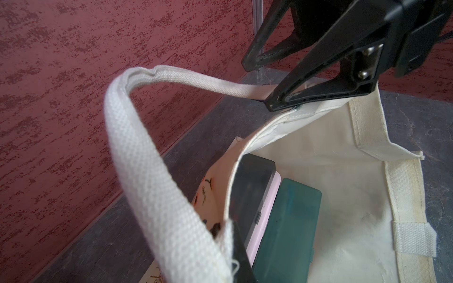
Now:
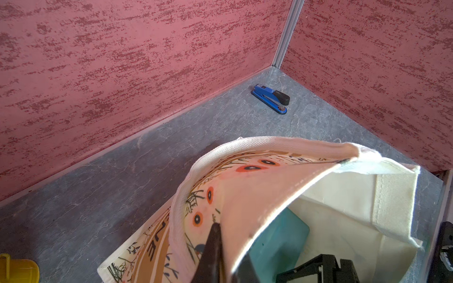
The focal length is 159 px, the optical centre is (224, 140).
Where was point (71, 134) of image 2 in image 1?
[94, 183]
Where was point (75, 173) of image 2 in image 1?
[105, 217]
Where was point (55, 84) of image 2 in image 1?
[72, 144]
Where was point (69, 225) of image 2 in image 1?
[108, 263]
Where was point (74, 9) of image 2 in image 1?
[73, 81]
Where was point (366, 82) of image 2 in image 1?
hidden
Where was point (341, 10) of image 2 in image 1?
out of view
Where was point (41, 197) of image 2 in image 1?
[82, 245]
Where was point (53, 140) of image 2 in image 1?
[82, 193]
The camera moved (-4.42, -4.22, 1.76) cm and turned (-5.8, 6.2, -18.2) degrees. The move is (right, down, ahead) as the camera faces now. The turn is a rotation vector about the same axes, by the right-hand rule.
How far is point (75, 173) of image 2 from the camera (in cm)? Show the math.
In image 1: (105, 217)
Lens distortion: small, but non-square pixels can throw off triangulation
Depth by eye ~ 41.1 cm
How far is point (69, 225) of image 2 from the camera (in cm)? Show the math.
In image 1: (108, 263)
Lens distortion: small, but non-square pixels can throw off triangulation
Depth by eye ~ 35.0 cm
